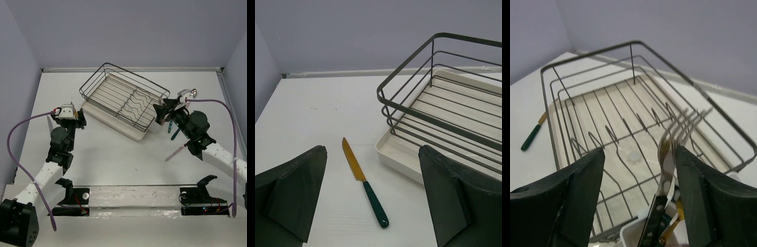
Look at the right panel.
| the white holder at pixel x=630, y=232 left/right from fingers (mm) | 12 to the left |
